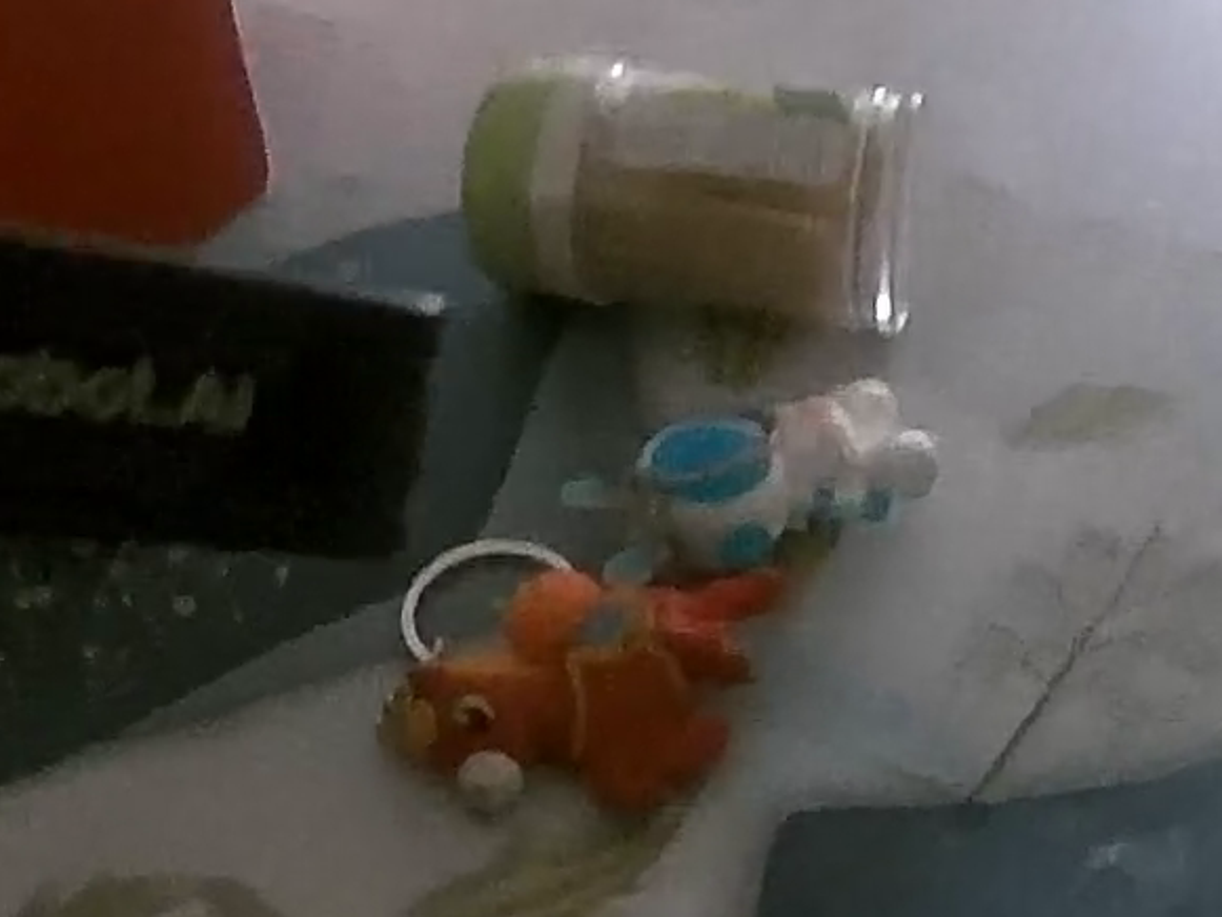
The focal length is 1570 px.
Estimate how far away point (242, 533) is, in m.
0.114
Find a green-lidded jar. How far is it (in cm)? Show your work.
Location: (608, 181)
Opposite edges: (462, 167), (902, 213)
Apparent span = sqrt((902 - 462)^2 + (213 - 167)^2) = 442 px
Actual span: about 8.0 cm
Depth = focal length * actual span / apparent span = 1570 * 8.0 / 442 = 28.4 cm
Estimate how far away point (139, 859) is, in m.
0.222
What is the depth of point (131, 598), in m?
0.259
